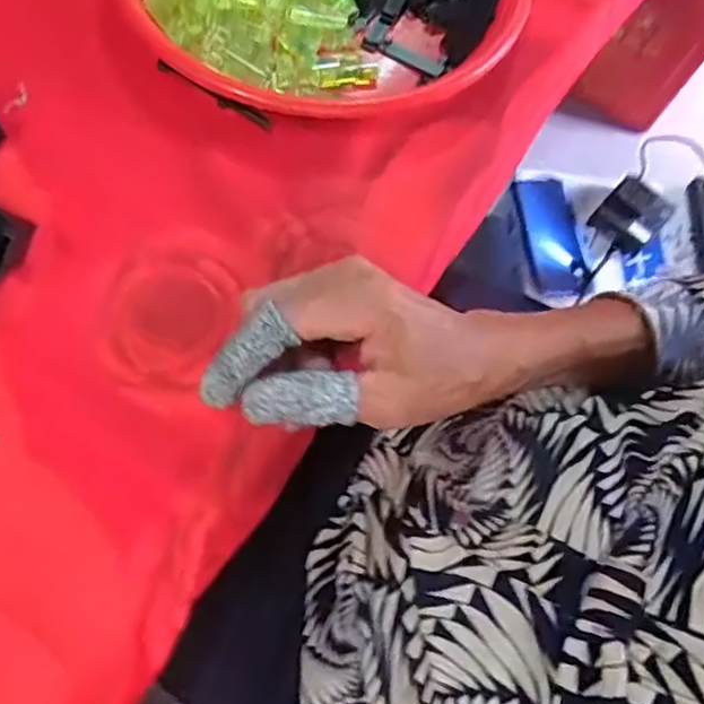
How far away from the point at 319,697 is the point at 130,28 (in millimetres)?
365

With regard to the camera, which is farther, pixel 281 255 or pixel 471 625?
pixel 281 255

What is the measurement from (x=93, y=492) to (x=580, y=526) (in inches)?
8.17

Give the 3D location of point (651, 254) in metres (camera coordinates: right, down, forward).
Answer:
(0.368, -0.122, 0.882)

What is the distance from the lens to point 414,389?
0.30m

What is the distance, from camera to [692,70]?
1108 millimetres

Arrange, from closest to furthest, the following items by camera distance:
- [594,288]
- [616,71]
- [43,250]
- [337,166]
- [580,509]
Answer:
[580,509] < [43,250] < [337,166] < [594,288] < [616,71]

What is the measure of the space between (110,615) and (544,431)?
21.4 cm

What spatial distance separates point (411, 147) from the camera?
0.41m

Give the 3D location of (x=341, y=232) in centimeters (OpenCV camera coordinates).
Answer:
(-0.6, -6.6, 37.9)

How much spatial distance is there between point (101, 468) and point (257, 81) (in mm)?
218

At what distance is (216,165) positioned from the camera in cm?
36.9

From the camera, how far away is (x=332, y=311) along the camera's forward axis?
0.928 feet

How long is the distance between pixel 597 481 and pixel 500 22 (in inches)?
10.86

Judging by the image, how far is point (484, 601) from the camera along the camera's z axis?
30.7 centimetres

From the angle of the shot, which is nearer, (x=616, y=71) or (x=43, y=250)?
(x=43, y=250)

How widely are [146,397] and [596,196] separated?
29.77 inches

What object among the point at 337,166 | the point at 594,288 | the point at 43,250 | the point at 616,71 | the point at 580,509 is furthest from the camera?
the point at 616,71

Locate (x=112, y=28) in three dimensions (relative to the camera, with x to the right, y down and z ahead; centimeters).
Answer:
(-13.6, -18.3, 37.6)

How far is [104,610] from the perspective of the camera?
0.30m

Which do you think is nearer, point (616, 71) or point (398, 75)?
point (398, 75)

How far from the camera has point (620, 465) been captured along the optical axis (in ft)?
1.02

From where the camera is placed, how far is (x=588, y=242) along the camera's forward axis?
0.87 meters
